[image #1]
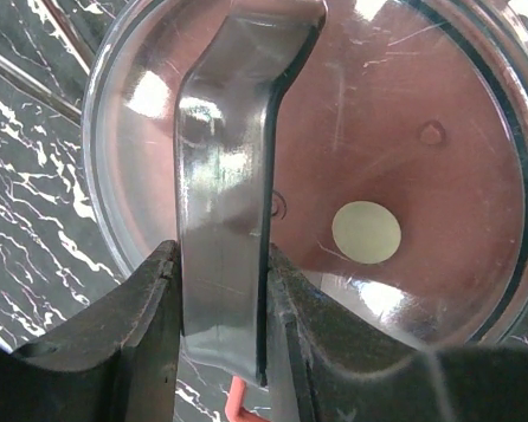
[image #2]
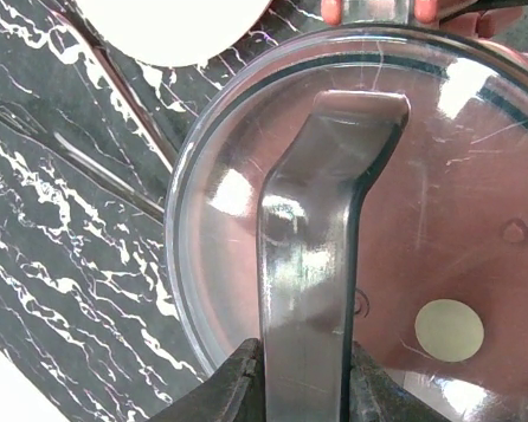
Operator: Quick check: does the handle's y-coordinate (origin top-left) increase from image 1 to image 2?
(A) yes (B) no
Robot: A
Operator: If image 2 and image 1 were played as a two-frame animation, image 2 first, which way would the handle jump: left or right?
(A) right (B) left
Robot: B
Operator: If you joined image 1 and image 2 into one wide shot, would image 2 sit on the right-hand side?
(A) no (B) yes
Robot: A
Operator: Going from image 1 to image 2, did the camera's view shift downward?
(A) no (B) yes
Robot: A
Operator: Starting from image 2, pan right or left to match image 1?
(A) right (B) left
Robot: A
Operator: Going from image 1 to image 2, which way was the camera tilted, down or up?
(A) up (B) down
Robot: A
